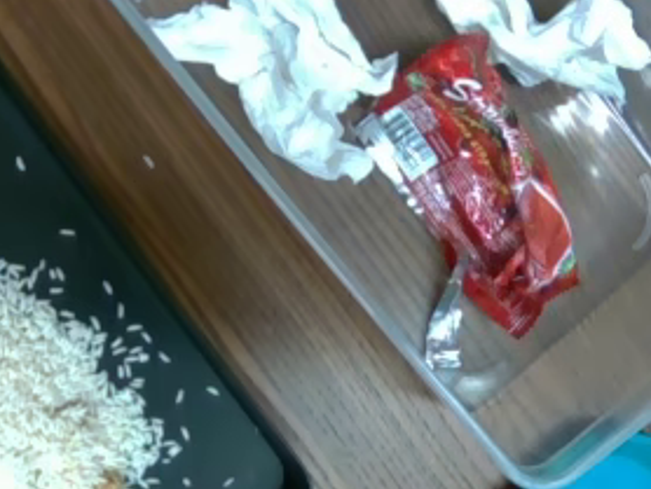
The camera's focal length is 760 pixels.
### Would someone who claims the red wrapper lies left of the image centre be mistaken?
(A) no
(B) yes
B

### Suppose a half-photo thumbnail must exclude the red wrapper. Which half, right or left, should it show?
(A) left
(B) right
A

